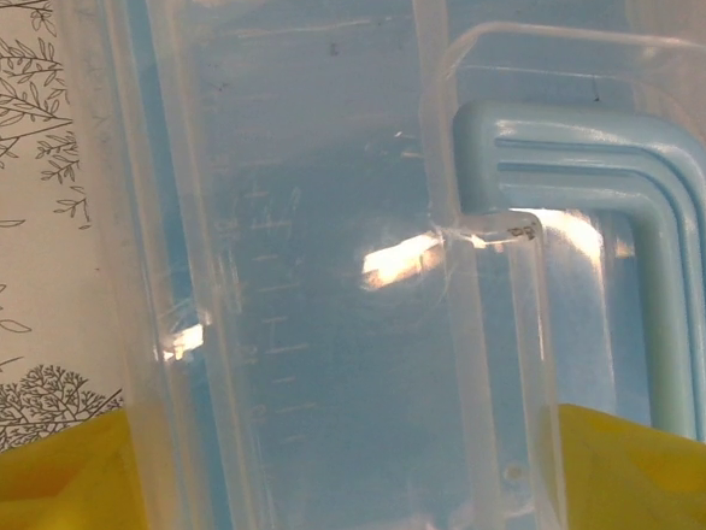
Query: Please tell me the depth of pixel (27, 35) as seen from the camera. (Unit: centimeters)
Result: 16.8cm.
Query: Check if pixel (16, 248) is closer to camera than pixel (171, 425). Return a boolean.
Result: True
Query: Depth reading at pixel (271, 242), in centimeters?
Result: 20.8cm.
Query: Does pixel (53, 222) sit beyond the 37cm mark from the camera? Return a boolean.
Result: False
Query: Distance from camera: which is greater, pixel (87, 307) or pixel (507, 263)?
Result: Pixel (507, 263).
